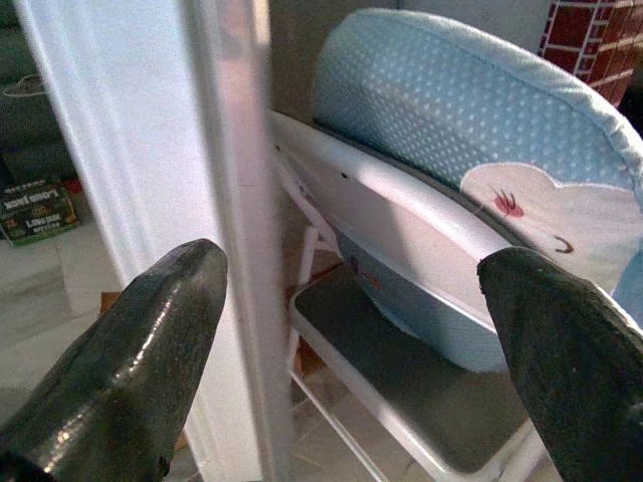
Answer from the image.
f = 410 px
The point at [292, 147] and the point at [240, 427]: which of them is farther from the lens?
Comparing the point at [240, 427] and the point at [292, 147], the more distant object is the point at [240, 427].

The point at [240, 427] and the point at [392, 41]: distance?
The Euclidean distance from the point at [240, 427] to the point at [392, 41] measures 42.3 centimeters.

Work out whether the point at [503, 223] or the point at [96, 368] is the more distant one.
Seen from the camera, of the point at [503, 223] and the point at [96, 368] the further one is the point at [503, 223].

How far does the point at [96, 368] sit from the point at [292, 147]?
The actual distance between the point at [292, 147] and the point at [96, 368] is close to 33.1 centimeters.

